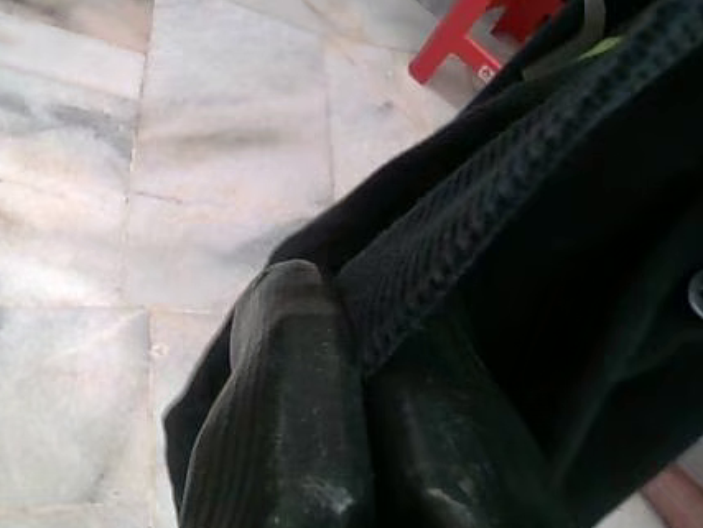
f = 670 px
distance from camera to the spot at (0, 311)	782 mm
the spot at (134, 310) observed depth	846 mm
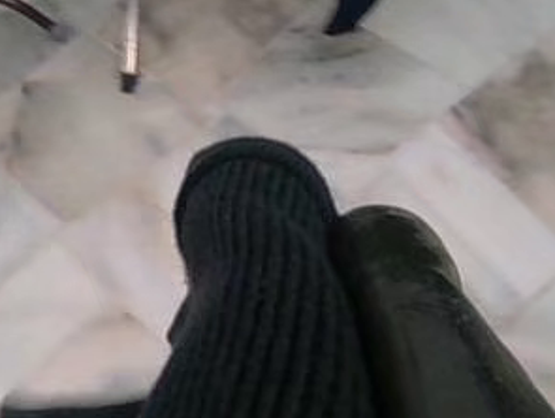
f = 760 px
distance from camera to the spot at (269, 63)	1318 mm
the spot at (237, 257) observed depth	74 mm
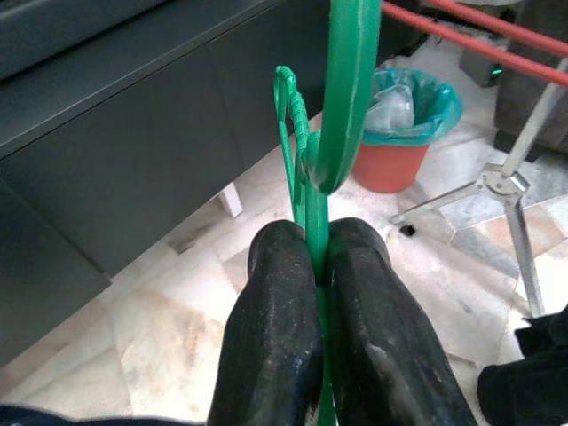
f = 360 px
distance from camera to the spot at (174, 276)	961 mm
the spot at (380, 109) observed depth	940 mm
